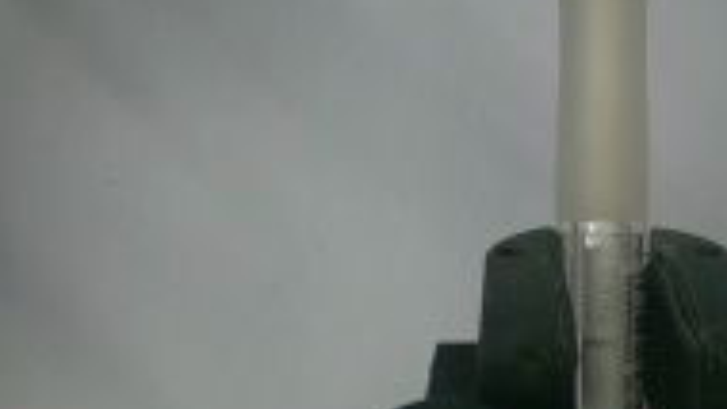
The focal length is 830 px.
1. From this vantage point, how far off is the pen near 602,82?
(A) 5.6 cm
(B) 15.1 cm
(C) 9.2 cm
(C) 9.2 cm
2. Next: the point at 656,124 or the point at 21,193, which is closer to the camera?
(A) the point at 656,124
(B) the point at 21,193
(A) the point at 656,124
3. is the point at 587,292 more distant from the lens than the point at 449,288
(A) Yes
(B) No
(B) No
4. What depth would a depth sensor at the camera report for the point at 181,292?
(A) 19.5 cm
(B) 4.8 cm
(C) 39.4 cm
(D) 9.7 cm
(A) 19.5 cm
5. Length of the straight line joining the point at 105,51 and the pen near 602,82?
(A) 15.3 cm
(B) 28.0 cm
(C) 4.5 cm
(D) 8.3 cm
(A) 15.3 cm
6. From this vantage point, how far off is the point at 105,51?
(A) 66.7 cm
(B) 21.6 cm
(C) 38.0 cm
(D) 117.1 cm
(B) 21.6 cm
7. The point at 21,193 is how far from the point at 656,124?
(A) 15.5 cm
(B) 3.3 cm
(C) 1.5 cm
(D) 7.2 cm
(A) 15.5 cm
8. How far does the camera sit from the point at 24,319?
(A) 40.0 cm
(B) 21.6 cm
(B) 21.6 cm
